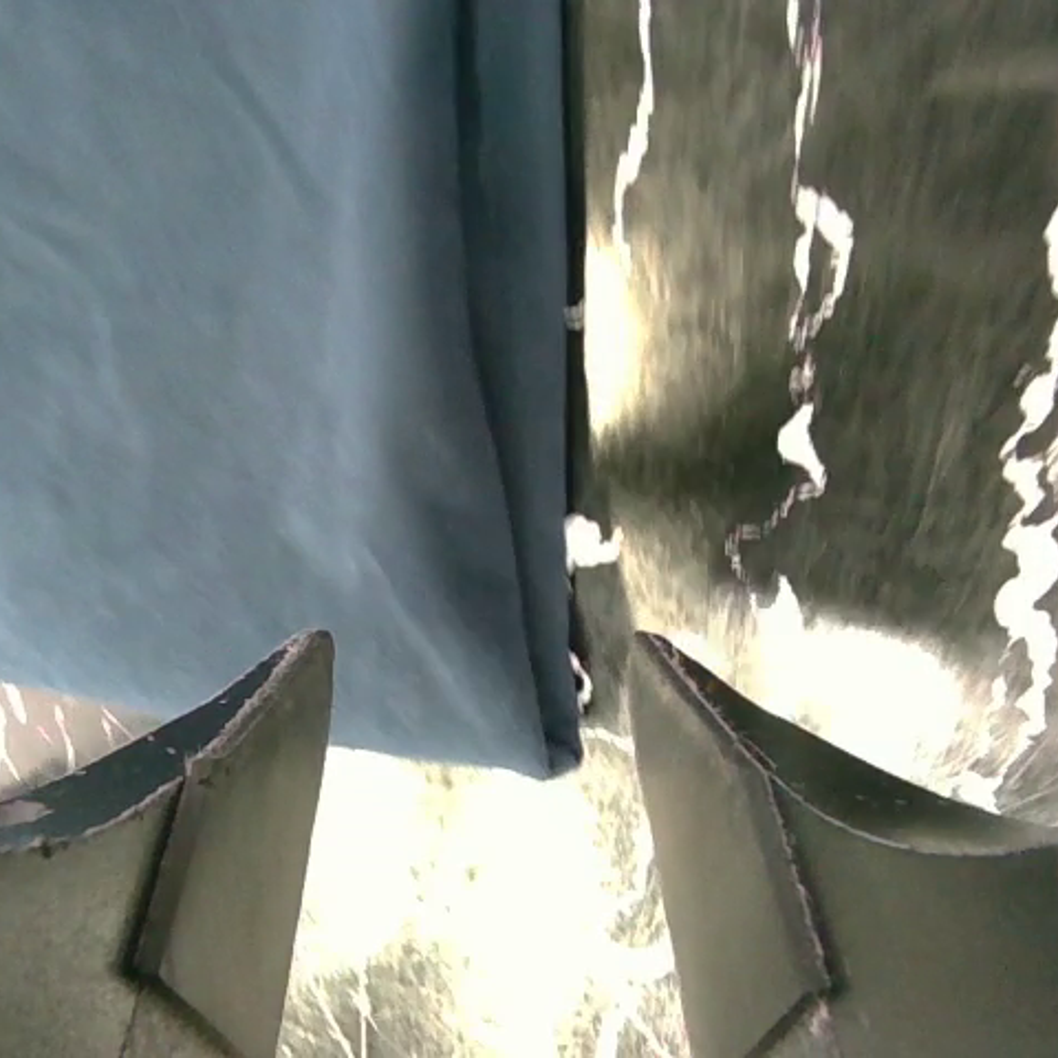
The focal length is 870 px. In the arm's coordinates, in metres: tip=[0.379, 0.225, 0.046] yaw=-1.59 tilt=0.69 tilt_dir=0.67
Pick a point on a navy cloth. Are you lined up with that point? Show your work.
Navy cloth: pixel (177, 292)
Spot straight below the gripper: (548, 587)
Error right in the image: about -0.092 m
Error up in the image: about 0.055 m
Image right, in the arm's axes = (cos(yaw), sin(yaw)) = (cos(-1.59), sin(-1.59)) = (-0.019, -1.000)
Image up, in the arm's axes = (-sin(yaw), cos(yaw)) = (1.000, -0.019)
Move = error right * image right + error up * image up = -0.092 * (-0.019, -1.000) + 0.055 * (1.000, -0.019) = (0.057, 0.091) m
Goal = tip + move = (0.379, 0.225) + (0.057, 0.091) = (0.436, 0.316) m
Length of the move = sqrt(0.057^2 + 0.091^2) = 0.107 m
Lined up (within 0.02 m)? 0.107 >= 0.02, so no
